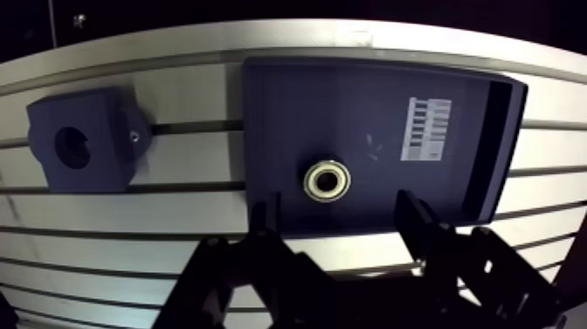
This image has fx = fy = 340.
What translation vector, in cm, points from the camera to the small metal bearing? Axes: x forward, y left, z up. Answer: [24.9, -3.5, -0.8]
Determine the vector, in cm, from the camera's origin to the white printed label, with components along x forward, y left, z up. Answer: [23.0, -11.0, 4.2]
